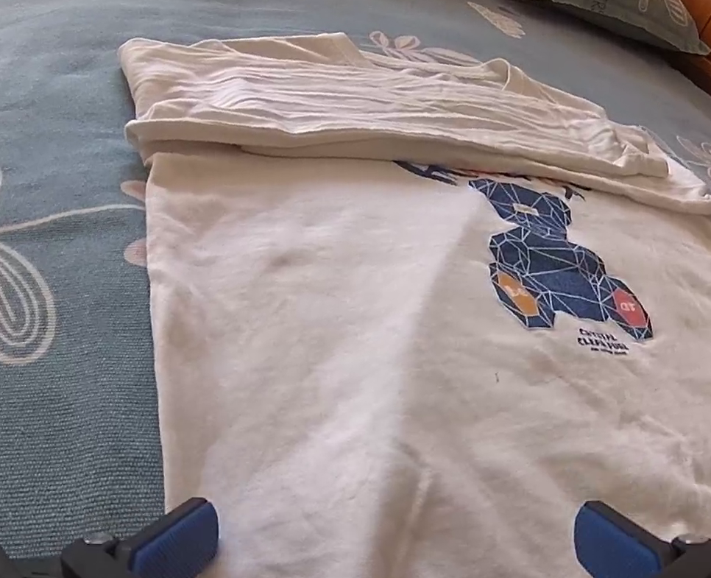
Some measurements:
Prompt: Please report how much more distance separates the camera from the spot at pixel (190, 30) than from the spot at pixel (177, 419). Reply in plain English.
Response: About 9.8 inches.

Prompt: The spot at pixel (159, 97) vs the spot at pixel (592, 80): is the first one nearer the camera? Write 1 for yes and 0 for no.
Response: 1

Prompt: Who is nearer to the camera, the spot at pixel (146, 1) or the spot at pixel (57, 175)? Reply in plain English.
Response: The spot at pixel (57, 175) is nearer the lens.

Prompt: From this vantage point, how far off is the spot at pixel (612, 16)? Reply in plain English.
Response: 32.7 inches or so.

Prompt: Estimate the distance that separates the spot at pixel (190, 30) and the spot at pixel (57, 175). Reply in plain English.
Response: About 9.2 inches apart.

